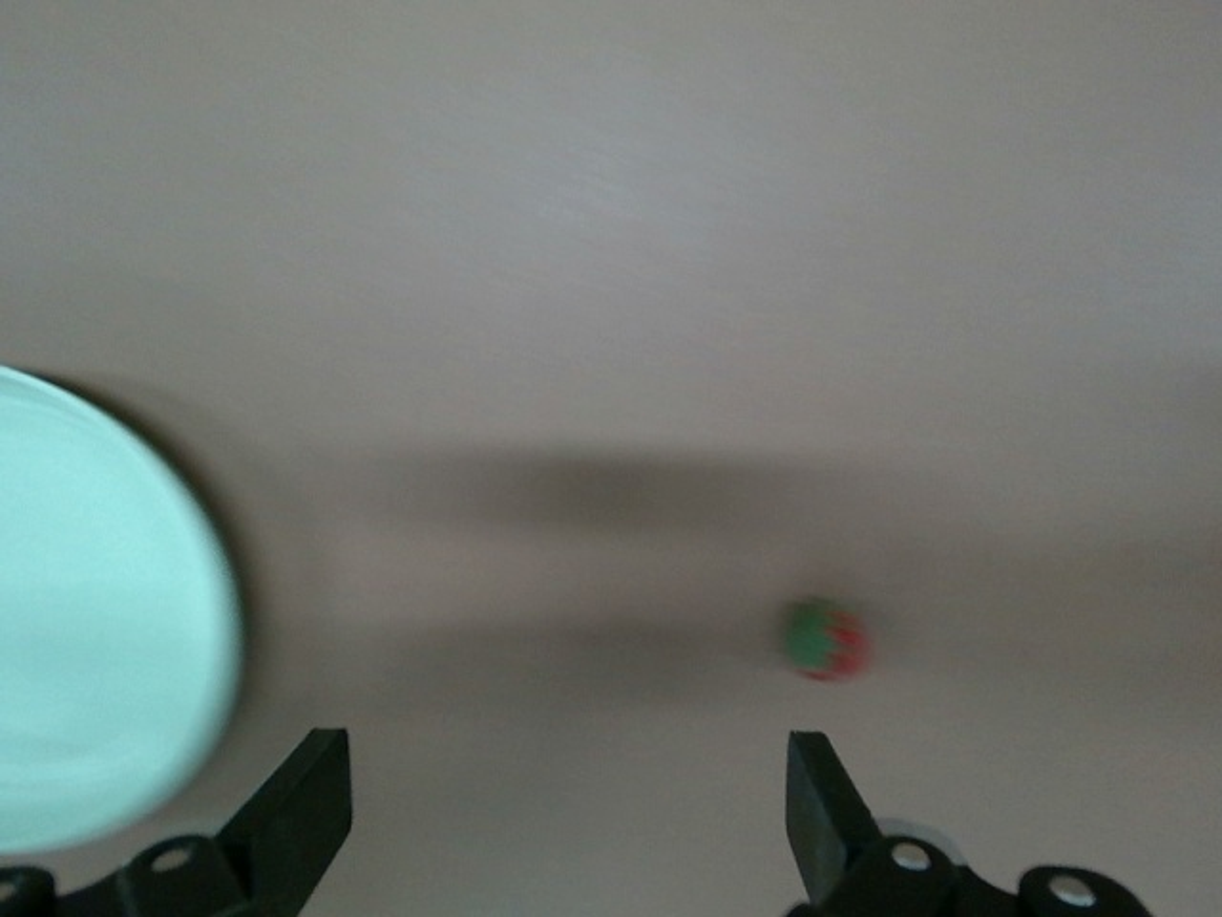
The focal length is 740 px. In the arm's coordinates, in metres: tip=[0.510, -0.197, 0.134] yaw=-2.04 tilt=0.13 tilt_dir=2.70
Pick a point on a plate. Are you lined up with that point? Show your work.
Plate: at (94, 610)
Going straight down, the gripper lands at: (590, 543)
Error right in the image ~ -0.205 m
Error up in the image ~ -0.023 m
Image right, in the arm's axes = (cos(yaw), sin(yaw)) = (cos(-2.04), sin(-2.04)) = (-0.452, -0.892)
Image up, in the arm's axes = (-sin(yaw), cos(yaw)) = (0.892, -0.452)
Move = error right * image right + error up * image up = -0.205 * (-0.452, -0.892) + (-0.023) * (0.892, -0.452) = (0.072, 0.193) m
Target = tip + move = (0.510, -0.197) + (0.072, 0.193) = (0.582, -0.004) m
Distance to move = sqrt(0.072**2 + 0.193**2) = 0.206 m
Lined up (within 0.02 m)? 0.206 >= 0.02, so no
